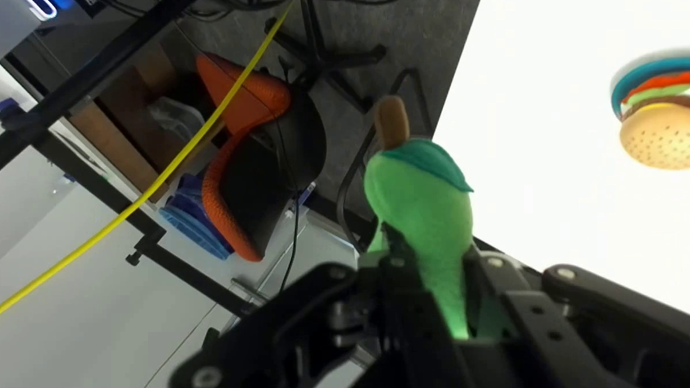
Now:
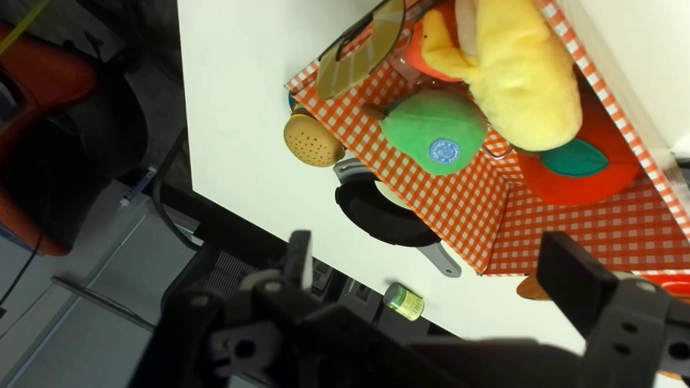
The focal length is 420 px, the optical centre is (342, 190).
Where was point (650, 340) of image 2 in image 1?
on the gripper
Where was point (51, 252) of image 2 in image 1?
[249, 257]
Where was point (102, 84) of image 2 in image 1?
[294, 103]
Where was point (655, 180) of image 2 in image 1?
out of view
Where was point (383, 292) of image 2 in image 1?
hidden
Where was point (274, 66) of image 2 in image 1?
[603, 51]
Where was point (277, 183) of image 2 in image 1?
[533, 194]
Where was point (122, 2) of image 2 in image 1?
[306, 27]
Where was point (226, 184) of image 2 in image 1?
hidden
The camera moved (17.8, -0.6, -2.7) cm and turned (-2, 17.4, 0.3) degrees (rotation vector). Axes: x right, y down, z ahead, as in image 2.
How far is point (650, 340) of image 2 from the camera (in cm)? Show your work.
In image 1: it moves with the camera, so can't triangulate
Depth ≈ 8.8 cm
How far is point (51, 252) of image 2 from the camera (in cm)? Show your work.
In image 1: (249, 257)
Lens distortion: small
Corrected for the turn = (249, 257) rotated by (2, -17.4, -0.3) degrees = (102, 250)
Shift in x = 102 - 51 = 51 px
Pixels from centre = 102 - 342 = -240 px
Depth = (focal length * move right - pixels from centre * move ahead) / shift = (420 * 17.8 - (-240) * (-2.7)) / 51 = (7476 - 648) / 51 = 6828 / 51 = 133.9 cm
